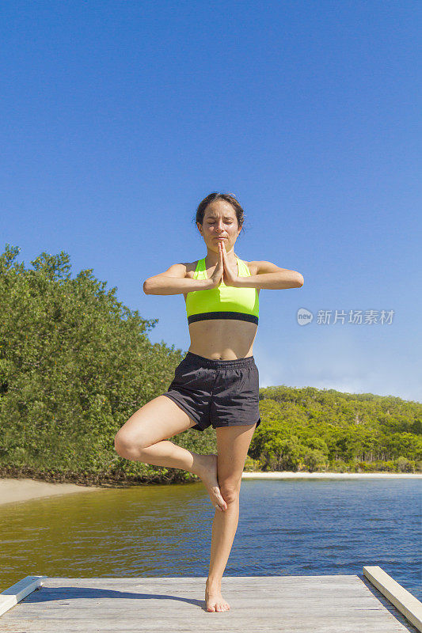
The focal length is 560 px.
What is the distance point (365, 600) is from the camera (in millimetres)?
3801

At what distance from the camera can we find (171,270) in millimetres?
3711

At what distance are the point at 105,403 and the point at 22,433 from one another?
419cm

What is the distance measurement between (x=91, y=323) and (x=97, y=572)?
1301 cm

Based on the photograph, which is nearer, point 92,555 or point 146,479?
point 92,555

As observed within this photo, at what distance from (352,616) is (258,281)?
2.16m

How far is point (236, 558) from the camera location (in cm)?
1364

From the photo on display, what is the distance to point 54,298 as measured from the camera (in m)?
22.5

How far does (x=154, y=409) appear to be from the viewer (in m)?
3.29

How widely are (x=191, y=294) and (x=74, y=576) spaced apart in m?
8.99

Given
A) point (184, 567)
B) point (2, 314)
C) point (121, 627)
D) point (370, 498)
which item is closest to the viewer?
point (121, 627)

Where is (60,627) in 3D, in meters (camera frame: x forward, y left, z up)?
(3.30, 0.89, -1.84)

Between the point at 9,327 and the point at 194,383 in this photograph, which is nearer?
the point at 194,383

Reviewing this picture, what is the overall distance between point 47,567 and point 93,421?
11859 millimetres

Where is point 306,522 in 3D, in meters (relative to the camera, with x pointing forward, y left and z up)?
(20.69, -3.55, -7.63)

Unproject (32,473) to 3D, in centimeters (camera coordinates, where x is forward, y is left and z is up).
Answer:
(2633, 843, -740)

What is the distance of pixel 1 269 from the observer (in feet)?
71.4

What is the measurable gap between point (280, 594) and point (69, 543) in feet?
38.4

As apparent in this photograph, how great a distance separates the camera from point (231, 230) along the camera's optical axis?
12.3 ft

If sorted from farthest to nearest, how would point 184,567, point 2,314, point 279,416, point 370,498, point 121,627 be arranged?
point 279,416 → point 370,498 → point 2,314 → point 184,567 → point 121,627

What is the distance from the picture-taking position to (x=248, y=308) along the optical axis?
3.60 metres

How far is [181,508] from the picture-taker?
71.5ft

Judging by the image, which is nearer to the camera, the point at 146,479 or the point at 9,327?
the point at 9,327
